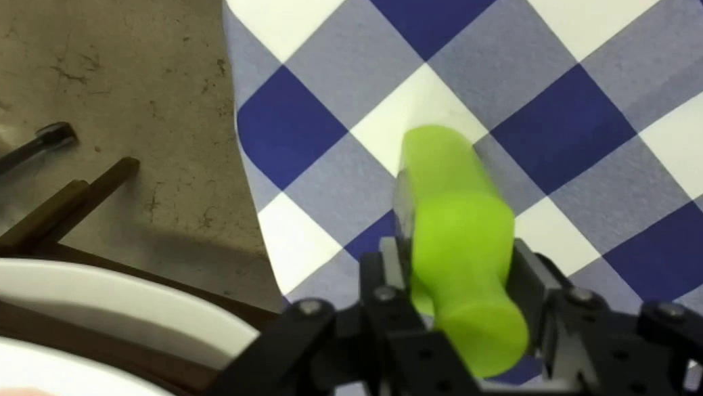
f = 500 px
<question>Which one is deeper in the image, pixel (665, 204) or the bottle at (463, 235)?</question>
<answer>pixel (665, 204)</answer>
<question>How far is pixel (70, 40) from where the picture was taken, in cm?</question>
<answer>96.7</answer>
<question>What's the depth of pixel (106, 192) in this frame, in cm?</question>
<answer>94.4</answer>
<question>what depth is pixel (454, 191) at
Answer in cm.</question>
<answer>14.8</answer>
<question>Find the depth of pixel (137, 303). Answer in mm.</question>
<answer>718</answer>
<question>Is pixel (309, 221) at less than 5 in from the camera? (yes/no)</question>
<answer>no</answer>
